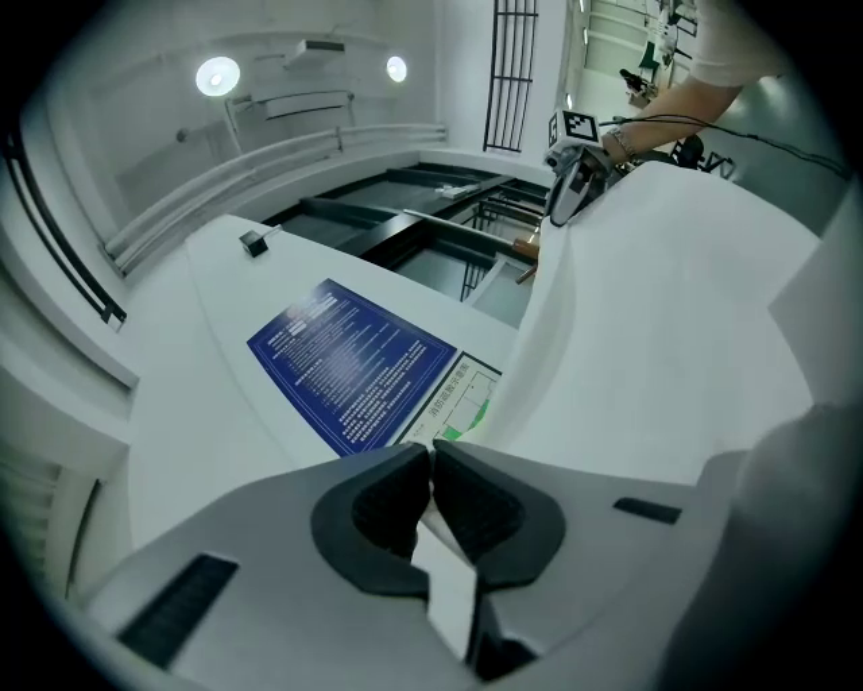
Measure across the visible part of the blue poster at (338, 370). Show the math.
Actual size ~ 29.5 cm
Endpoints: (298, 411), (394, 315)
Apparent size = sqrt((394 - 298)**2 + (411 - 315)**2) = 136 px
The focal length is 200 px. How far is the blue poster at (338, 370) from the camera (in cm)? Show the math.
Depth = focal length * actual size / apparent size = 200 * 29.5 / 136 = 43.4 cm
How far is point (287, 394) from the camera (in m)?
0.37
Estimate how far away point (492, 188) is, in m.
2.19
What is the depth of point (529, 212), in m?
1.72
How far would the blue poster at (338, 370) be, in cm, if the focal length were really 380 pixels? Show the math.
Depth = focal length * actual size / apparent size = 380 * 29.5 / 136 = 82.4 cm
